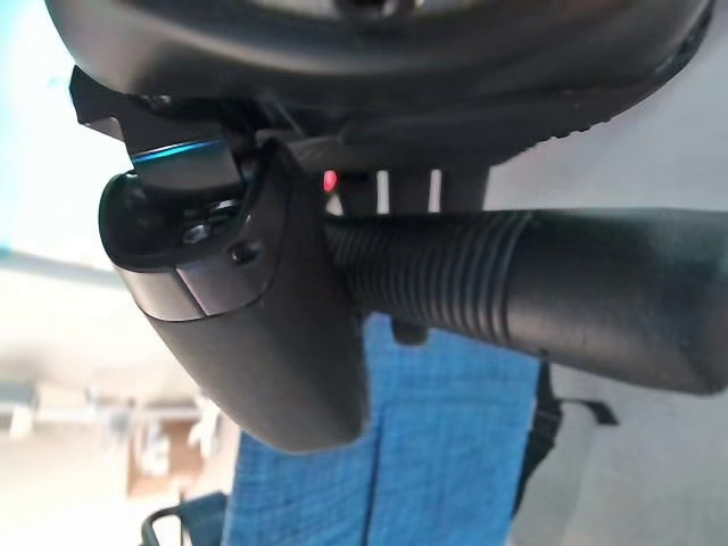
The point at (524, 216) lies at roughly 7 cm from the camera.
Between the point at (397, 311) and the point at (125, 113), the more distant from the lens is the point at (397, 311).
Of the point at (543, 281) and the point at (282, 396), the shallower in depth is the point at (543, 281).
Taking depth into account, the point at (420, 134) and the point at (532, 350) are 5 cm apart.
